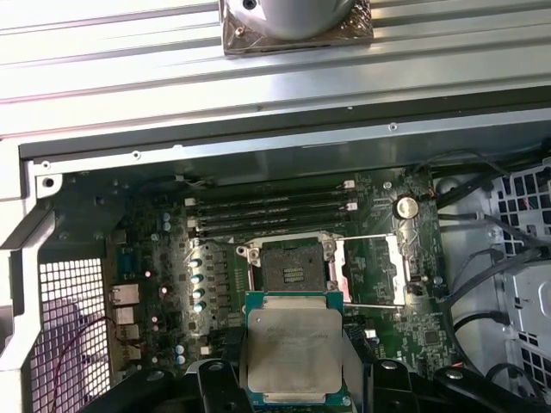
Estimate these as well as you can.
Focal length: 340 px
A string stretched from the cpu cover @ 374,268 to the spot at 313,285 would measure 0.06 m.
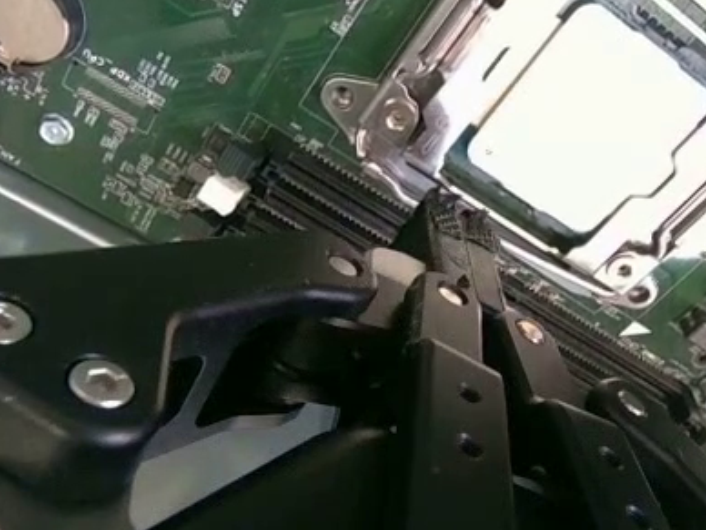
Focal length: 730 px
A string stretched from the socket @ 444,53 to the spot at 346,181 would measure 0.04 m.
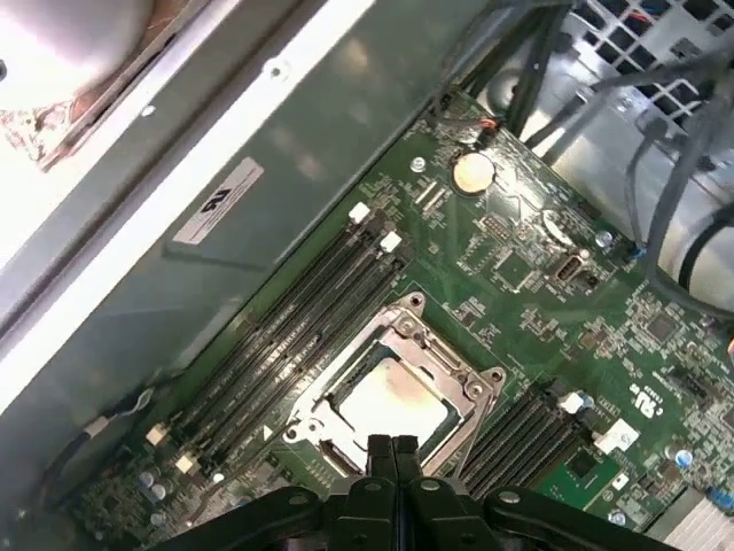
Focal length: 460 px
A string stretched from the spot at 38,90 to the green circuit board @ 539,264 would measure 0.29 m.
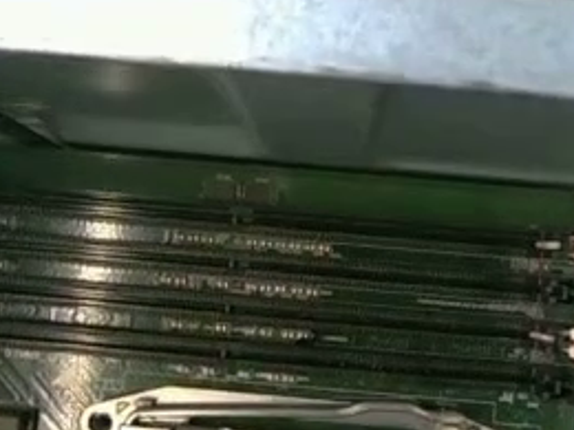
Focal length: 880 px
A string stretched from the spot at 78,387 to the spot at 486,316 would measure 0.09 m.
